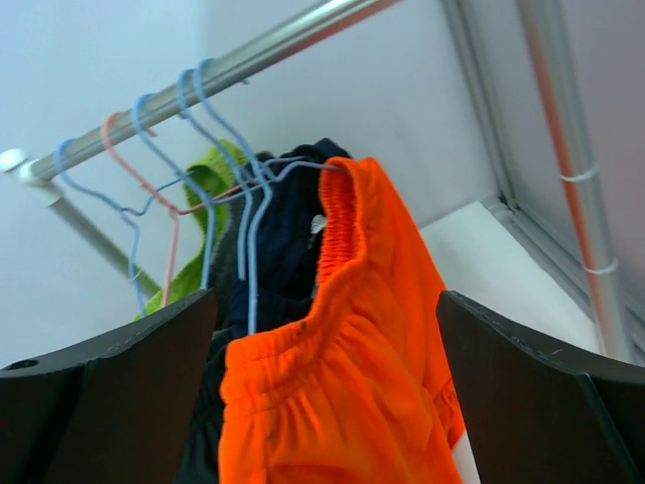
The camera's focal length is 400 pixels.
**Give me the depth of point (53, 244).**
74.5 centimeters.

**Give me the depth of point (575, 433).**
6.7 centimeters.

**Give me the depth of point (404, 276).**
41.2 centimeters.

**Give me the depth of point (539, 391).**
7.8 centimeters.

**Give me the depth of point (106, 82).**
59.4 centimeters.

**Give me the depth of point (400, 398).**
31.2 centimeters.

